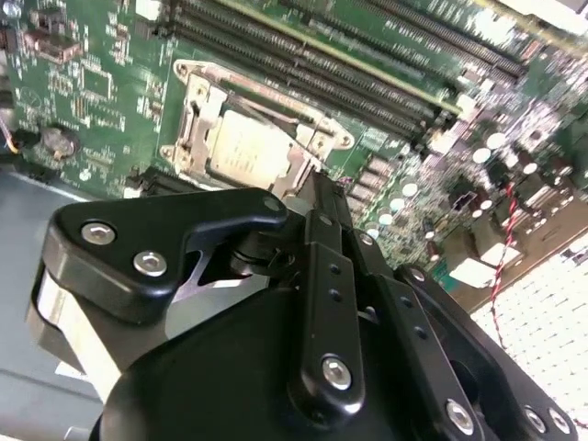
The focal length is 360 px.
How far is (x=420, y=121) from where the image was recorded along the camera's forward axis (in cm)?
18.2

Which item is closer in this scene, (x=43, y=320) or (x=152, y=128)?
(x=43, y=320)

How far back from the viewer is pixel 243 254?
0.108m

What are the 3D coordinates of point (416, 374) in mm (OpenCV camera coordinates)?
(24, 31, 71)

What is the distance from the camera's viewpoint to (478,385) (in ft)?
0.304

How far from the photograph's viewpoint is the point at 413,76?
16.8cm

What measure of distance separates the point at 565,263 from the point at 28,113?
31.3cm

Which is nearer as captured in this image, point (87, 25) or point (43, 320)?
point (43, 320)

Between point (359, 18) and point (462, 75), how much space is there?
54 millimetres

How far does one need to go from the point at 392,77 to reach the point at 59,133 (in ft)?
0.644

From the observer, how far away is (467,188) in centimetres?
19.6

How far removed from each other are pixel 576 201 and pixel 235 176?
18.2 cm

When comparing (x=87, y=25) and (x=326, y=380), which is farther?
(x=87, y=25)

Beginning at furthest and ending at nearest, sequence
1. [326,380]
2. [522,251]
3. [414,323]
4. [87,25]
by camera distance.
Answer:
[522,251], [87,25], [414,323], [326,380]

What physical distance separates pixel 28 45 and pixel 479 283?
28.5 cm

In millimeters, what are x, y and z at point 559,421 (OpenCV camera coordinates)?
(60, 46, 81)

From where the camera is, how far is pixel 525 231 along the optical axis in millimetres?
202

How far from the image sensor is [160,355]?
0.060 m

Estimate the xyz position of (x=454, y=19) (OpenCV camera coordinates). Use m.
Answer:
(0.069, -0.085, 0.153)

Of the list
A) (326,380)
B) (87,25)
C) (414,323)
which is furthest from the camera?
(87,25)

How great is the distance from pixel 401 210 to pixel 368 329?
0.149 m

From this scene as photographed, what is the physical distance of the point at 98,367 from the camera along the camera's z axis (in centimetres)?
6.6

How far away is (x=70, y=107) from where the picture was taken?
0.214 meters
